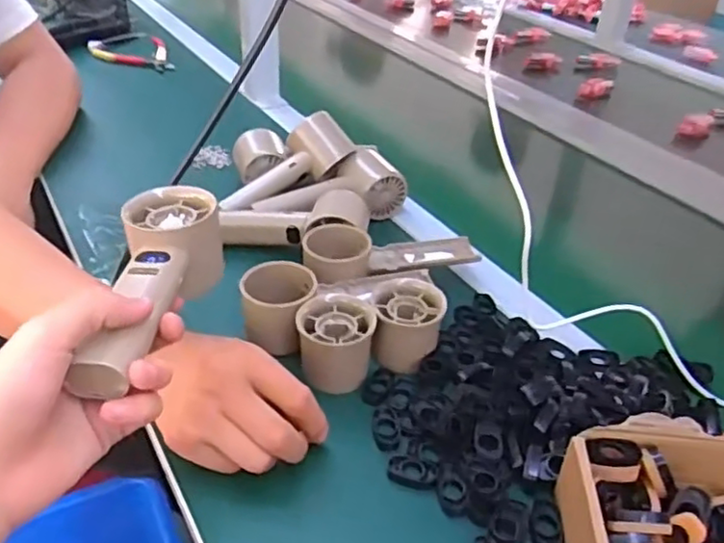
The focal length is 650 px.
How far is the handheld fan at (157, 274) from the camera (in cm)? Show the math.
Edges: (191, 186), (119, 398)
Physical size ≈ 12.9 cm
Size in pixels = √((191 - 119)² + (398 - 186)²) = 224 px
Depth = focal length × physical size / size in pixels = 650 × 12.9 / 224 = 37.4 cm
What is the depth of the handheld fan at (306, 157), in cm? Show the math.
Edges: (221, 210), (331, 116)
Physical size ≈ 14.8 cm
Size in pixels = √((331 - 221)² + (210 - 116)²) = 145 px
Depth = focal length × physical size / size in pixels = 650 × 14.8 / 145 = 66.3 cm
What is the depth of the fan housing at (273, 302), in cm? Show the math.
Edges: (279, 260), (279, 356)
Physical size ≈ 7.4 cm
Size in pixels = 356 - 260 = 96 px
Depth = focal length × physical size / size in pixels = 650 × 7.4 / 96 = 50.1 cm
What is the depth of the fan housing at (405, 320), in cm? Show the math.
Edges: (408, 278), (408, 373)
Physical size ≈ 7.5 cm
Size in pixels = 373 - 278 = 95 px
Depth = focal length × physical size / size in pixels = 650 × 7.5 / 95 = 51.3 cm
